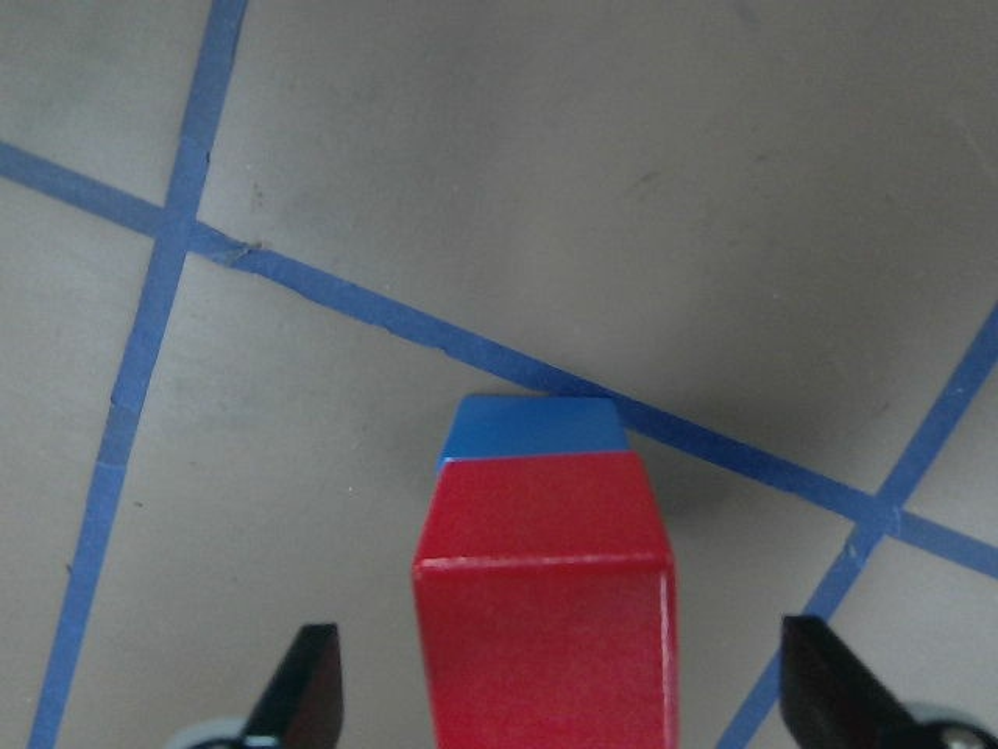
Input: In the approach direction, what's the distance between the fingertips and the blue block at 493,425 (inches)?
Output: 2 in
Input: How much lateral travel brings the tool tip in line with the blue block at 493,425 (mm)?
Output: 14 mm to the left
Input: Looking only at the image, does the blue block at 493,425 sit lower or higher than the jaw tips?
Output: higher
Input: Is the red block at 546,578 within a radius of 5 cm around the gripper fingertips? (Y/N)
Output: Y
